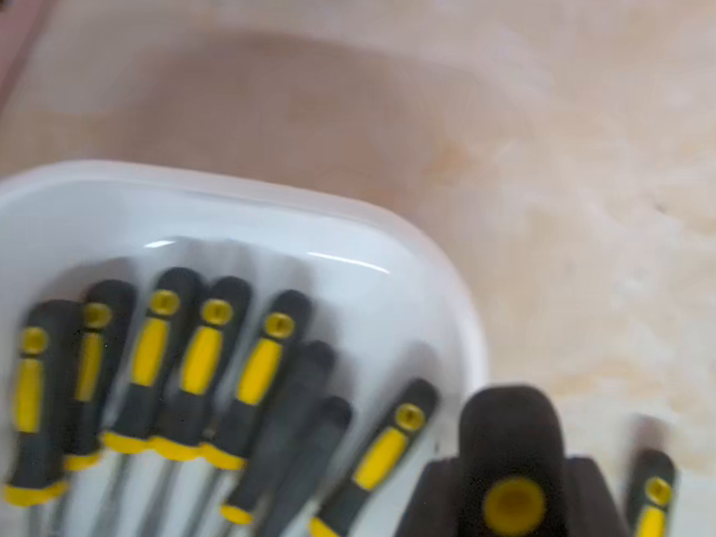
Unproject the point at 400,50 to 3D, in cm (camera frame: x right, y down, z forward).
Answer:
(1.9, -8.9, 23.4)

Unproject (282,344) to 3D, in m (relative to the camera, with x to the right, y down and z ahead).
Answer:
(-0.024, 0.025, 0.224)

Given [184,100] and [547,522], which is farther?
[184,100]

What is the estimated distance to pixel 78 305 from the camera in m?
0.231

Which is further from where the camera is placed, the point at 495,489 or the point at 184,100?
the point at 184,100

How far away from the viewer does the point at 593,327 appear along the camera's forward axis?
219 mm

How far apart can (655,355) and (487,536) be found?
0.569 ft

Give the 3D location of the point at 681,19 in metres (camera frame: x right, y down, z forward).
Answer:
(0.146, -0.106, 0.212)

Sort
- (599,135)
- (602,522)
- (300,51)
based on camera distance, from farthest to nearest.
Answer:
(300,51), (599,135), (602,522)

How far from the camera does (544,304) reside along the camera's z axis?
0.731 feet

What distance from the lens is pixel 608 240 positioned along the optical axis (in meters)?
0.218

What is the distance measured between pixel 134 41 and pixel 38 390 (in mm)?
129

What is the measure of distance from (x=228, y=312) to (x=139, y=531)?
85 mm

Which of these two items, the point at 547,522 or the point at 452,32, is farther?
the point at 452,32

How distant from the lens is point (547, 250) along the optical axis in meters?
0.223

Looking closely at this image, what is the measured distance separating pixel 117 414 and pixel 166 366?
0.025 meters

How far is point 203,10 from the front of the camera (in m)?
0.248

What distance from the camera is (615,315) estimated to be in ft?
0.713

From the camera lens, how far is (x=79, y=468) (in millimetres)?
243

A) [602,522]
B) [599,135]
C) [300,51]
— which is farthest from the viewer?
[300,51]

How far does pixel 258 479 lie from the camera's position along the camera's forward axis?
8.90 inches

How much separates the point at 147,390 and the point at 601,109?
205mm

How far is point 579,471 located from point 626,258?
16.4 centimetres
